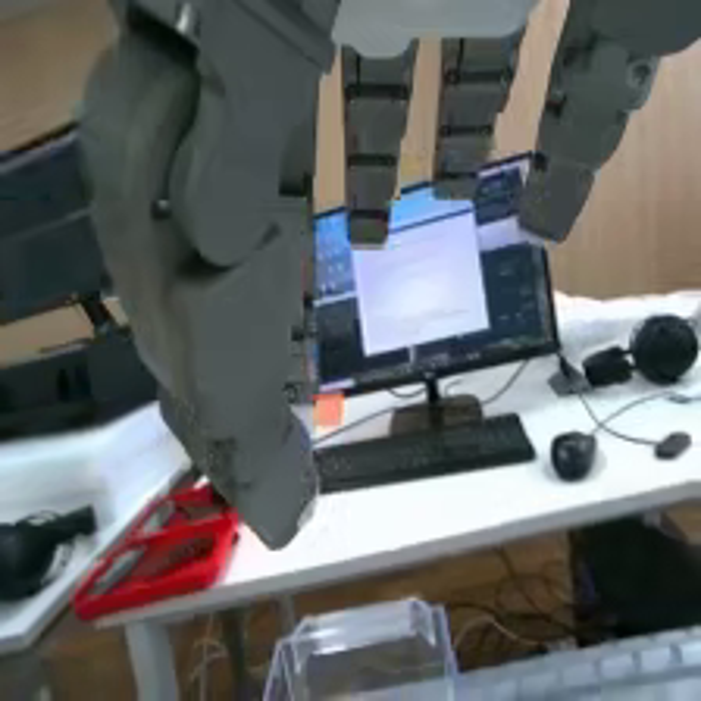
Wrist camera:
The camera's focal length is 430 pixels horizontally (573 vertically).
What distance separates the spot at (x=395, y=261) from the camera?
=> Roughly 0.952 meters from the viewpoint.
What distance separates the spot at (x=665, y=82) from the camera?
=> Roughly 2.370 meters from the viewpoint.
What distance separates the spot at (x=420, y=405) from the camera?
=> Roughly 1.031 meters from the viewpoint.
What distance separates the spot at (x=652, y=167) from the camera?
=> Roughly 2.380 meters from the viewpoint.
What distance separates the spot at (x=542, y=571) from the camera?
=> Roughly 1.649 meters from the viewpoint.
What distance separates the spot at (x=665, y=449) from the camera?
=> Roughly 0.627 meters from the viewpoint.
what depth is the spot at (x=436, y=639) at
=> 0.261 meters or so.
